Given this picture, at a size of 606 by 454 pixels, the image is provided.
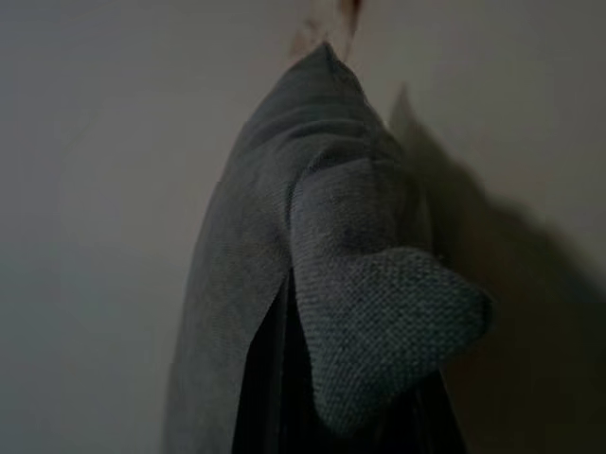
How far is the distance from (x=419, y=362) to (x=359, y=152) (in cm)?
7.9

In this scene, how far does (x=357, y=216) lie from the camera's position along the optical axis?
7.9cm

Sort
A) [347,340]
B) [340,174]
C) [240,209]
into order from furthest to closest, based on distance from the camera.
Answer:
[240,209] > [340,174] > [347,340]

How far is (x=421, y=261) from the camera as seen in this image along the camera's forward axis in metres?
0.063

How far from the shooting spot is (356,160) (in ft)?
0.363

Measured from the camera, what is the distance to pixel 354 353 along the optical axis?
60mm

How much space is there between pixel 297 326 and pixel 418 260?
0.083 feet

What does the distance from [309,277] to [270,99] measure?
0.612 ft

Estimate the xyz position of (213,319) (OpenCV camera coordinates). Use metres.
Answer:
(-0.030, 0.032, 0.129)

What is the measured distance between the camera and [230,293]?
125mm

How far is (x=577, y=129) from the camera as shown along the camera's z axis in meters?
0.128

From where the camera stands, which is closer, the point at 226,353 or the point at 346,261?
the point at 346,261

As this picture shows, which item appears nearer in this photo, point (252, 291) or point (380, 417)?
point (380, 417)

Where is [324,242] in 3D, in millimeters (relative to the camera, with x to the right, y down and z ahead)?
(4, 4, 74)

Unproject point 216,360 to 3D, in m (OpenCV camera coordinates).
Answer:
(-0.029, 0.045, 0.126)

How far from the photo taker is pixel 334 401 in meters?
0.061

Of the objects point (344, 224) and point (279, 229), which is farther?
point (279, 229)

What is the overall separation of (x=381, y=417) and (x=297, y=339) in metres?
0.019

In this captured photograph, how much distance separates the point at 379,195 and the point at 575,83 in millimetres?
98

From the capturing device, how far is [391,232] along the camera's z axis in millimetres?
81

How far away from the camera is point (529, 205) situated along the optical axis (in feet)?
0.449

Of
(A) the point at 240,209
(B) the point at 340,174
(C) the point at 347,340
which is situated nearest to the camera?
(C) the point at 347,340
